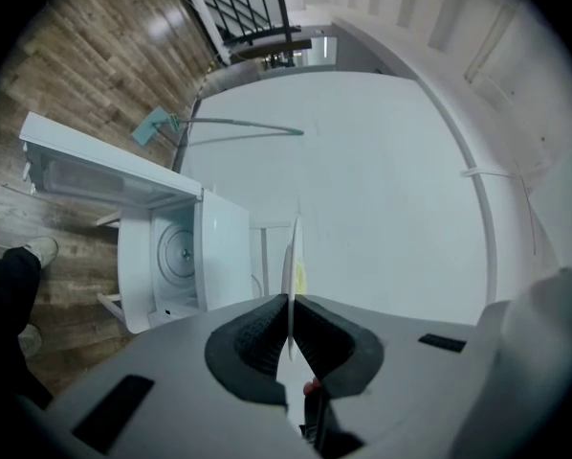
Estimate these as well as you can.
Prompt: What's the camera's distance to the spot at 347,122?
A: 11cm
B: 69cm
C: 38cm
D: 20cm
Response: B: 69cm

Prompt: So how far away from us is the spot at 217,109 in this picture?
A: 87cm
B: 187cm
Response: A: 87cm

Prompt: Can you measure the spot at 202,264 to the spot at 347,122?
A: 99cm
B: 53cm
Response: A: 99cm

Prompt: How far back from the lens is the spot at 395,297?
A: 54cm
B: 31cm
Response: A: 54cm

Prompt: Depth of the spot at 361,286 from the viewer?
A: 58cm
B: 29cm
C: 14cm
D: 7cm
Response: A: 58cm

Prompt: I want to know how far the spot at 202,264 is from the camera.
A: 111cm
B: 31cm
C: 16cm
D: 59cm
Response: B: 31cm

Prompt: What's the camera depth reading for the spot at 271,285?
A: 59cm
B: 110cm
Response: A: 59cm

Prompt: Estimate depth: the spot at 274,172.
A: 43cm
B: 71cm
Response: B: 71cm

